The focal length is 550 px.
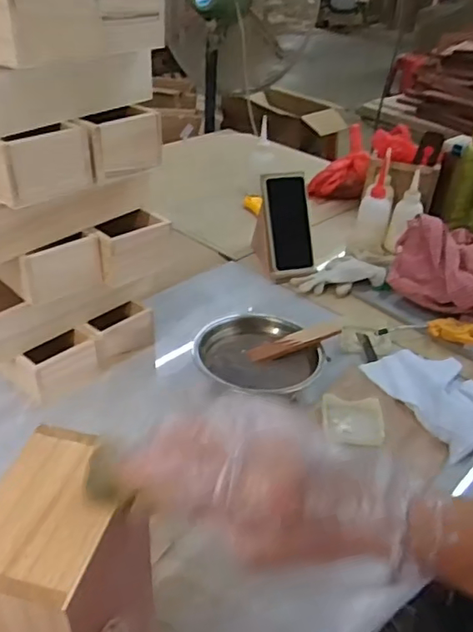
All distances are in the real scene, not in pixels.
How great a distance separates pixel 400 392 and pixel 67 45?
57.4 cm

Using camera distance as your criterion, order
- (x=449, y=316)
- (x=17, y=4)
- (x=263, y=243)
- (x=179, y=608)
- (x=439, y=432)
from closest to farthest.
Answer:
(x=179, y=608)
(x=17, y=4)
(x=439, y=432)
(x=449, y=316)
(x=263, y=243)

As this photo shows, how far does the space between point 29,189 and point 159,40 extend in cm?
23.3

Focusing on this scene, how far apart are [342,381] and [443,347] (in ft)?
0.67

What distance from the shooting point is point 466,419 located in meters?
0.70

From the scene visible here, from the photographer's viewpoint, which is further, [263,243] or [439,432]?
[263,243]

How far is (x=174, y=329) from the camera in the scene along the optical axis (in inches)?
37.77

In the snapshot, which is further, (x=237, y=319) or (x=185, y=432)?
(x=237, y=319)

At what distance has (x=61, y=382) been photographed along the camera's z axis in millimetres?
721

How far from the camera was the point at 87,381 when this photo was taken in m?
0.76

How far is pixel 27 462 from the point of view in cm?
28.5

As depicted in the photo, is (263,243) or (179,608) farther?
(263,243)

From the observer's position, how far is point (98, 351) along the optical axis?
75.8 centimetres

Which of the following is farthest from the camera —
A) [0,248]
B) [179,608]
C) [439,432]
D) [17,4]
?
[439,432]

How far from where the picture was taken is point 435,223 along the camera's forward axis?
98.5cm

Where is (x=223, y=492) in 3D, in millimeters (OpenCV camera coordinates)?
(-5, 77, 234)

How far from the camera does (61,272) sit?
698mm

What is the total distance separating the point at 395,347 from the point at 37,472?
695mm

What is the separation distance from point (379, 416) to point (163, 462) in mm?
520

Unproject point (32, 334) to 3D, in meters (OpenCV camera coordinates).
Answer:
(-0.263, 0.026, 0.712)

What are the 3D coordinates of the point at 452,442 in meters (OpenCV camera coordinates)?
(0.272, 0.161, 0.690)

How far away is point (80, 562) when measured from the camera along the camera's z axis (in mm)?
240

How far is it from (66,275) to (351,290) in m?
0.53
